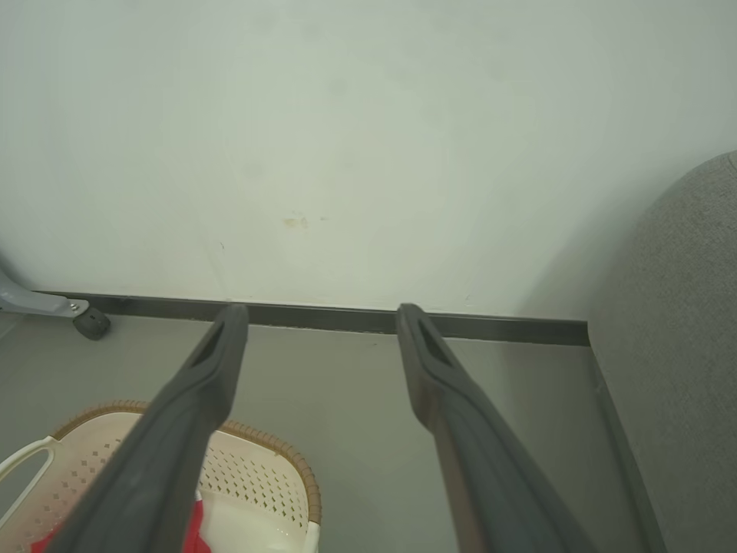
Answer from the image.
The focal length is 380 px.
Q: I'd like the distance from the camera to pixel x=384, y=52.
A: Roughly 37.0 centimetres
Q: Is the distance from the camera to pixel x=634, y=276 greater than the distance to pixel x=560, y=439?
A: No
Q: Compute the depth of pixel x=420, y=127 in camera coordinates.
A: Roughly 40.6 centimetres
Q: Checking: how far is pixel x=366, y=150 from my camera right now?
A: Roughly 43.0 centimetres
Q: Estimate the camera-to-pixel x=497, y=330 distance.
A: Roughly 55.6 centimetres
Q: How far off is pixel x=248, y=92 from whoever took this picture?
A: Roughly 40.9 centimetres
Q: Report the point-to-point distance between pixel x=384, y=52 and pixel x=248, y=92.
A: Roughly 15.0 centimetres
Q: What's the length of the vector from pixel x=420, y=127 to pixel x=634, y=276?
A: Roughly 25.1 centimetres
